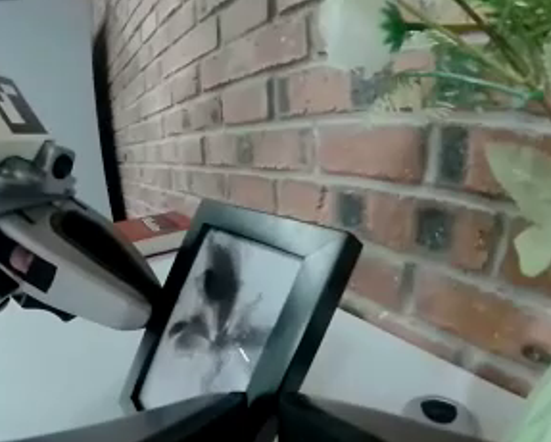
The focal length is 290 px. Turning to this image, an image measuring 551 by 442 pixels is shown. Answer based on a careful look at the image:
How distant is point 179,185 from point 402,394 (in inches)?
21.58

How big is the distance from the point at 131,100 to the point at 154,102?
0.207 m

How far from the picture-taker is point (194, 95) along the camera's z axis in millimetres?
478

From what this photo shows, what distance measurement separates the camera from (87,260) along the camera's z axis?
15.1 centimetres

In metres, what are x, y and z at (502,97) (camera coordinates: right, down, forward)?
(0.151, -0.087, 0.162)

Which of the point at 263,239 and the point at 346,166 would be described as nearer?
the point at 263,239

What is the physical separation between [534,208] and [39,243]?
232 mm

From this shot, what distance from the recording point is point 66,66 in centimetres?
78.7

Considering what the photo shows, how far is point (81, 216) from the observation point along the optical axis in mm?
185

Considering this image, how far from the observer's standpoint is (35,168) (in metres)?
0.160

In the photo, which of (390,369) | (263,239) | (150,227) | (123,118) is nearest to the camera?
(263,239)

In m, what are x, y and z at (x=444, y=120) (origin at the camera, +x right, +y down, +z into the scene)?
(0.125, -0.077, 0.197)

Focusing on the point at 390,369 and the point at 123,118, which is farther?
the point at 123,118

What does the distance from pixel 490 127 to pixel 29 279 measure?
0.302 m

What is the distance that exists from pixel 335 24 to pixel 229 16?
34.4cm

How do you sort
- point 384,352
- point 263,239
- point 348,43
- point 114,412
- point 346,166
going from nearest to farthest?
point 348,43
point 263,239
point 114,412
point 384,352
point 346,166

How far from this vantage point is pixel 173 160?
0.596 m

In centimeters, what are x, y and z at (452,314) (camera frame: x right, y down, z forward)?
(14.7, 7.4, 21.2)

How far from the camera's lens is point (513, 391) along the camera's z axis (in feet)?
0.560

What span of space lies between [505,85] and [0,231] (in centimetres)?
23.5

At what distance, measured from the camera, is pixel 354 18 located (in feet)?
0.314

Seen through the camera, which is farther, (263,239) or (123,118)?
(123,118)

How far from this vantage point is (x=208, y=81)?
43.1cm
